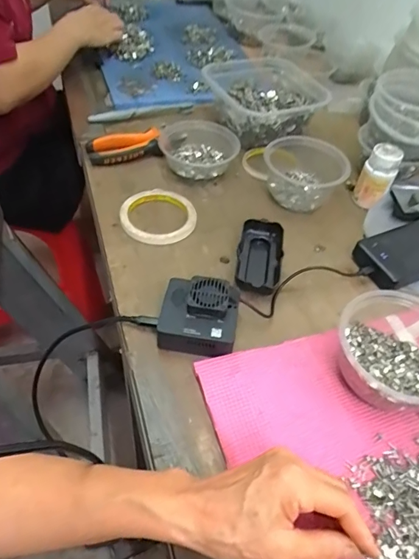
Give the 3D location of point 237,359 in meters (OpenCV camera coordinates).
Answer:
(0.028, 0.079, 0.422)

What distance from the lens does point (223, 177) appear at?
24.38 inches

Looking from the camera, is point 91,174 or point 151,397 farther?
point 91,174

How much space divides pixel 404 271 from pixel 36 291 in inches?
21.98

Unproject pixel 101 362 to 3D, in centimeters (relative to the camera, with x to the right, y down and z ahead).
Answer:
(-26.1, 19.9, 103.4)

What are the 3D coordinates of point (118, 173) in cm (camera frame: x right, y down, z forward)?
(-13.0, -15.0, 61.0)

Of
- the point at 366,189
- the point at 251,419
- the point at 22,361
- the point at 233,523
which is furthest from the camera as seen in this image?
the point at 22,361

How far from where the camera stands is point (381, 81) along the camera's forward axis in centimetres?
58.4

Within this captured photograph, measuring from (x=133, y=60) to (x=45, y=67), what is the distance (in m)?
0.206

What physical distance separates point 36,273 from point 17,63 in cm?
34.1

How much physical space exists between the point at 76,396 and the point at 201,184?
72.9cm

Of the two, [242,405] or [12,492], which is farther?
[242,405]

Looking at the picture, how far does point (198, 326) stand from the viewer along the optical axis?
0.425 meters

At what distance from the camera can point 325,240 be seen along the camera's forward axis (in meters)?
0.564

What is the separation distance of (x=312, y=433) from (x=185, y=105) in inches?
22.51

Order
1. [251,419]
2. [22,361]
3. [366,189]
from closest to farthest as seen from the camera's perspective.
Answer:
[251,419] < [366,189] < [22,361]

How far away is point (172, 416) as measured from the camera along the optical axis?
1.287 ft

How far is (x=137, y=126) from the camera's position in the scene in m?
0.708

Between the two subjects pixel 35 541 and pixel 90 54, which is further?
pixel 90 54

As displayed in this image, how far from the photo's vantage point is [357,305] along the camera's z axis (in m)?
0.409

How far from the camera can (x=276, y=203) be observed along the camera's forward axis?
59.5 cm

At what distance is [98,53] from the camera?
0.779 metres

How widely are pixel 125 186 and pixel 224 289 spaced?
23.8 centimetres
